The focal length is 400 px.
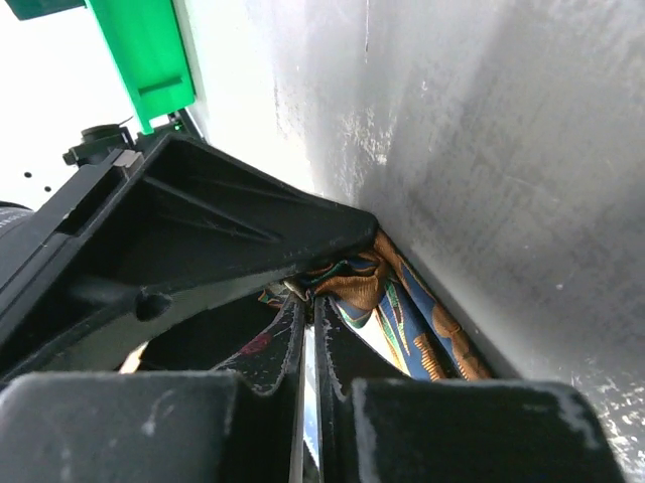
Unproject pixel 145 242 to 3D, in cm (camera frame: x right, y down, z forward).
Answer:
(-5.5, -0.1, 12.2)

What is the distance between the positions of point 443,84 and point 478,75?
0.40 inches

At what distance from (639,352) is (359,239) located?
8.2cm

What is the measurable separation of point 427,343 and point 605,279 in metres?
0.07

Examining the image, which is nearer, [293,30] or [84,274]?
[84,274]

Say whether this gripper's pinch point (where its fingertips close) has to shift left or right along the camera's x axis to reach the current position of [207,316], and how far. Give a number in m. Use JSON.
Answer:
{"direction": "left", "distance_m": 0.042}

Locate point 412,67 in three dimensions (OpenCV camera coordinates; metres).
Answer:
(0.022, -0.043, 0.096)

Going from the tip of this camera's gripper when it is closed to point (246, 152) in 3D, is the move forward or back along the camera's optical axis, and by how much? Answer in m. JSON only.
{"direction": "forward", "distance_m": 0.144}

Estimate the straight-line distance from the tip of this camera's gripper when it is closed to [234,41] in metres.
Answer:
0.15

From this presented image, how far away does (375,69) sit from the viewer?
110 millimetres

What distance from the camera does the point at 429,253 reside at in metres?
0.12

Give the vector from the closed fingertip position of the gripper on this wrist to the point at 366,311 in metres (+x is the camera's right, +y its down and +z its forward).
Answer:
(0.020, 0.005, 0.000)

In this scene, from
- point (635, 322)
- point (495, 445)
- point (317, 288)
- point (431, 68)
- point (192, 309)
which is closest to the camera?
point (495, 445)

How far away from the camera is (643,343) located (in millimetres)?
70

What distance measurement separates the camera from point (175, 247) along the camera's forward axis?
0.12 metres

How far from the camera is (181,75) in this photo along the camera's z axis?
1.217ft

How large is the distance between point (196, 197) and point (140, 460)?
0.373 feet

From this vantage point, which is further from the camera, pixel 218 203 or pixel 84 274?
pixel 218 203

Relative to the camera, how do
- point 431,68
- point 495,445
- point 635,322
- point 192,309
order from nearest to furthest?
1. point 495,445
2. point 635,322
3. point 431,68
4. point 192,309

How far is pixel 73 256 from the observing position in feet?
0.33

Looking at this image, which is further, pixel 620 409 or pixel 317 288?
pixel 317 288

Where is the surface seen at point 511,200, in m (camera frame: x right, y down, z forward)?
(0.041, -0.010, 0.084)

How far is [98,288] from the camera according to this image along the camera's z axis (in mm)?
102

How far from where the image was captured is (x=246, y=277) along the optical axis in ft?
0.40

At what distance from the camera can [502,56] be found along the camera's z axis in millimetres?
73

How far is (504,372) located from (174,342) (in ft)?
0.37
